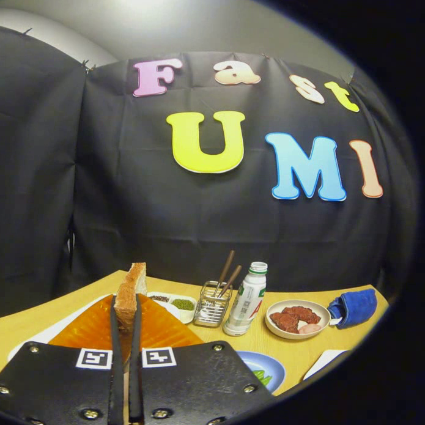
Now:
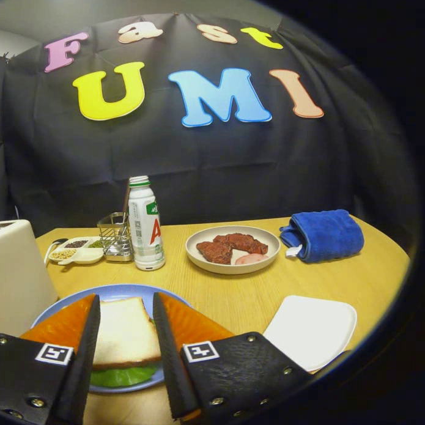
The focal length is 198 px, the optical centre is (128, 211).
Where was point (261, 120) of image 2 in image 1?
[337, 200]
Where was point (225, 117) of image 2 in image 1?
[310, 193]
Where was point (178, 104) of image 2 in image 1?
[270, 171]
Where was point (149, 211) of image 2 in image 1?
[259, 295]
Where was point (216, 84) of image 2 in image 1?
[308, 154]
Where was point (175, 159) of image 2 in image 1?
[259, 227]
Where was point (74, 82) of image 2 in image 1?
[168, 118]
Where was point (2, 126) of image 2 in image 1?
[77, 146]
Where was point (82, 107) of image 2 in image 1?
[176, 151]
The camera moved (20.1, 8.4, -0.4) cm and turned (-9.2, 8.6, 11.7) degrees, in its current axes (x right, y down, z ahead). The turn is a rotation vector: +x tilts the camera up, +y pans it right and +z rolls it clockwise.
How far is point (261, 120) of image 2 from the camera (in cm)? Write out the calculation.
Same point in image 1: (337, 200)
Lens distortion: too large to triangulate
Depth ≈ 48.7 cm
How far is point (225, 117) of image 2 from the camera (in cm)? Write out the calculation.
Same point in image 1: (310, 193)
Lens distortion: too large to triangulate
Depth ≈ 53.7 cm
